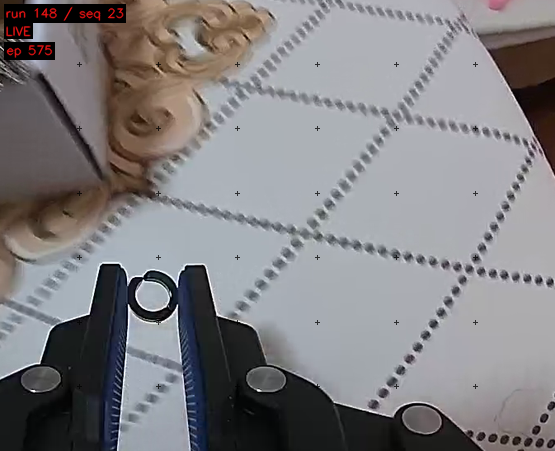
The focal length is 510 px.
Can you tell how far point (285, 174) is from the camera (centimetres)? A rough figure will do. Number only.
19
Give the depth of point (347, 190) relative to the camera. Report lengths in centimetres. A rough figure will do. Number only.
19
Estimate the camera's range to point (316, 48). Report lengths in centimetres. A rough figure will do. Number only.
21
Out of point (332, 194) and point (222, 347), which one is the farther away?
point (332, 194)
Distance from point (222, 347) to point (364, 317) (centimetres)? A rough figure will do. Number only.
9
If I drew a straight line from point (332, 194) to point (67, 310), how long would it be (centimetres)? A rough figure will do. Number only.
10
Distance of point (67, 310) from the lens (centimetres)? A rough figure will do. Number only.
17
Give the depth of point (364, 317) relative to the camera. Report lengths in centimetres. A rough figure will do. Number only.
17
